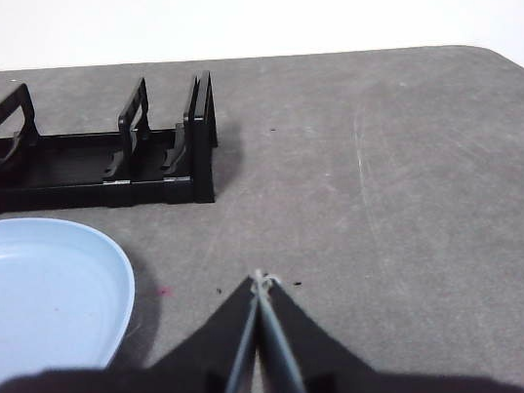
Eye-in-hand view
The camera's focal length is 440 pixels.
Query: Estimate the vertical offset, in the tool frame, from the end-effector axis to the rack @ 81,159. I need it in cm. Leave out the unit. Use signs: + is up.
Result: -4.5
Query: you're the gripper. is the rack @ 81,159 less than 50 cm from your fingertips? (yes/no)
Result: yes
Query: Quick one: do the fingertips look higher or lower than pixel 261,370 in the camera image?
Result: higher
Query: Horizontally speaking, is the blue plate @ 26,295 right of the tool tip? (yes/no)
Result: no
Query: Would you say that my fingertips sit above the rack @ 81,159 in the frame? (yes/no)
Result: no
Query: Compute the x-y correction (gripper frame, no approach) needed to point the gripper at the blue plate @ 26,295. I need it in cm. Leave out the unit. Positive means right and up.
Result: -15.5, -9.1
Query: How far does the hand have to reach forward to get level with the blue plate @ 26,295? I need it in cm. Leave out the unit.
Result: 13.4
